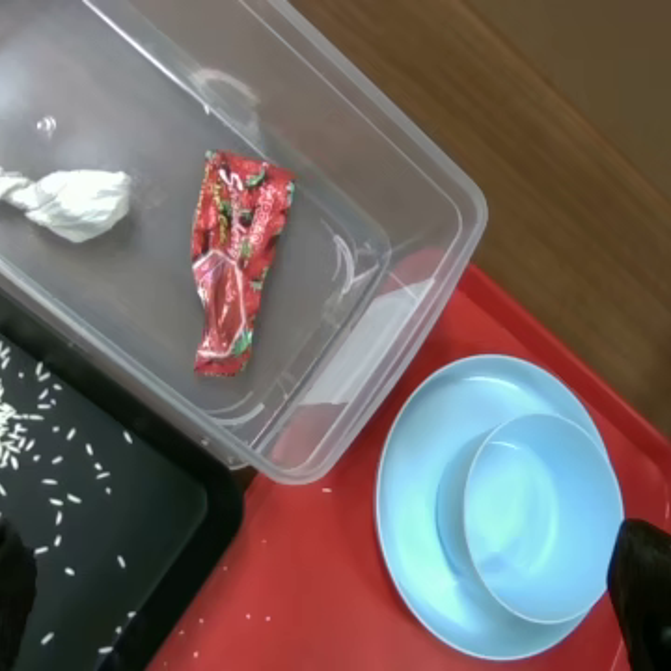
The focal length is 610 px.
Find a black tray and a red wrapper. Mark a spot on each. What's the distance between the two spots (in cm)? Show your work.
Black tray: pixel (164, 520), depth ~ 31.9 cm
Red wrapper: pixel (248, 187), depth ~ 36.4 cm
Offset in the image plane ~ 19.1 cm
Depth offset = 36.4 - 31.9 = 4.5 cm
Straight-line distance = sqrt(offset in the image plane**2 + depth offset**2) = sqrt(19.1**2 + 4.5**2) = 19.6 cm
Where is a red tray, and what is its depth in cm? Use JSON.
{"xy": [297, 606], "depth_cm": 33.6}
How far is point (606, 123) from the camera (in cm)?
51.1
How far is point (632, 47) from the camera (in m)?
0.450
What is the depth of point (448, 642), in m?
0.354
